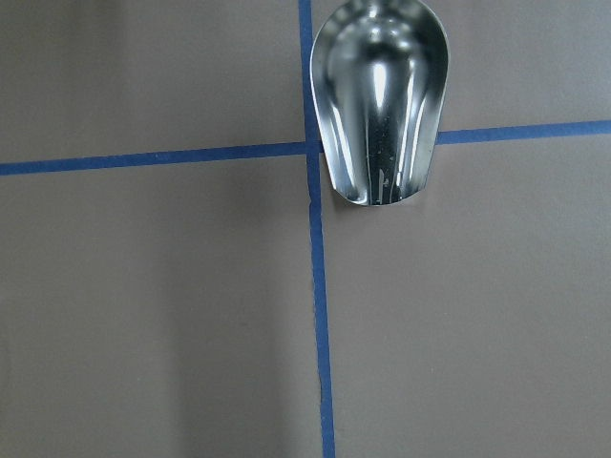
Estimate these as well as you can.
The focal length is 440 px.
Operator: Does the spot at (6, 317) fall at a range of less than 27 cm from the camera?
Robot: no
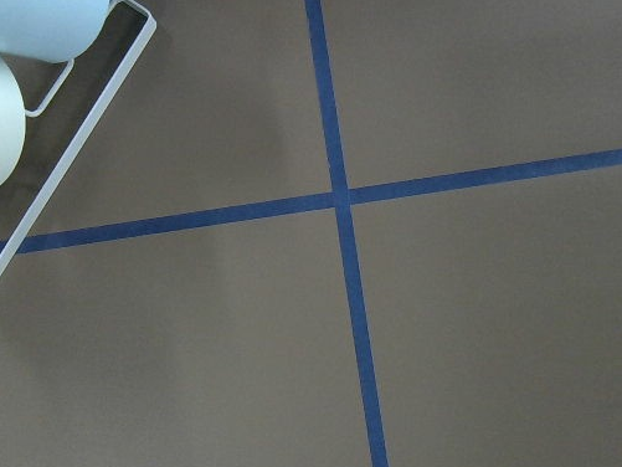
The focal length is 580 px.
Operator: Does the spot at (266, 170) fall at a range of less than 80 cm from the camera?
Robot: yes
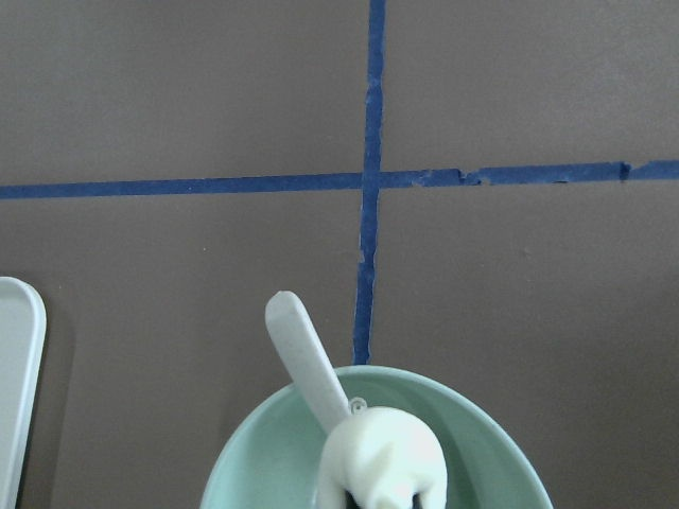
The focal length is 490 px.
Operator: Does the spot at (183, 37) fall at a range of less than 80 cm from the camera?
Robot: yes
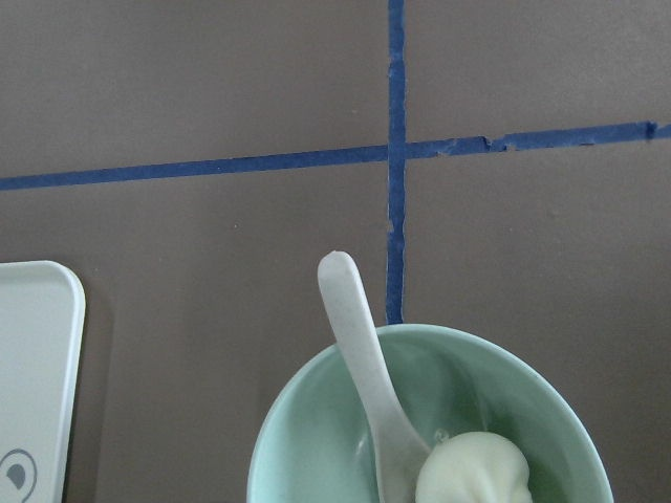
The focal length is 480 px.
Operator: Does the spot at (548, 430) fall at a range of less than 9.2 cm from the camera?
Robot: no
